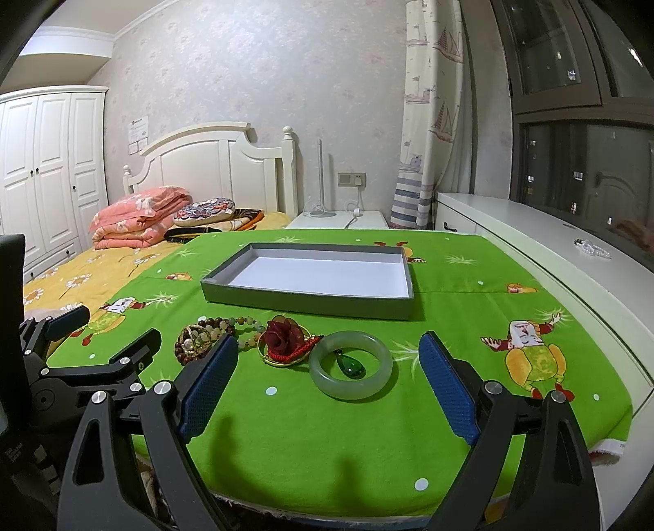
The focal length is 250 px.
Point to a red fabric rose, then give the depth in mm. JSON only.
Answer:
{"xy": [284, 333], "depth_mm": 240}

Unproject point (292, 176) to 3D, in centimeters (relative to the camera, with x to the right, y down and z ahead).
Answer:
(-22.8, -57.7, 146.9)

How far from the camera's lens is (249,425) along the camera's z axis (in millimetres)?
171

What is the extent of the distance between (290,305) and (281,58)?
5.423 ft

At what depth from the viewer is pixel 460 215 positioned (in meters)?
0.740

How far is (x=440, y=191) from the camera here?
38.53 inches

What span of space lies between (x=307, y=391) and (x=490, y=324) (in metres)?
0.234

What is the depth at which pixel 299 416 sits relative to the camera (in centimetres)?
18.1

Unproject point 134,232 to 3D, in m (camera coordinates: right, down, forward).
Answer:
(-1.164, -0.223, 1.166)

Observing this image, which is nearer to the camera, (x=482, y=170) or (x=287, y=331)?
(x=287, y=331)

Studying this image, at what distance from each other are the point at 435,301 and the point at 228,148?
5.248ft

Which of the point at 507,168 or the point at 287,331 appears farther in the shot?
the point at 507,168

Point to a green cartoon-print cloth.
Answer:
(446, 431)

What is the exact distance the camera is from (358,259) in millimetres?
444

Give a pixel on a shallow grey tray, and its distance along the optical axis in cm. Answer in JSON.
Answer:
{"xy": [311, 300], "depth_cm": 30.1}

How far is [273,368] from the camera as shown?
0.232 metres

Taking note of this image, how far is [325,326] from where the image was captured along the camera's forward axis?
0.291m

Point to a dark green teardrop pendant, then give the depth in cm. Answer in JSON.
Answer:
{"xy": [352, 367], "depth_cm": 22.4}

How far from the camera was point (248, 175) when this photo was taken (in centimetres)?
149.7

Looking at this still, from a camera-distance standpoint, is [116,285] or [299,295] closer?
[299,295]

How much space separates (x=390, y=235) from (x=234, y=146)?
1334 millimetres
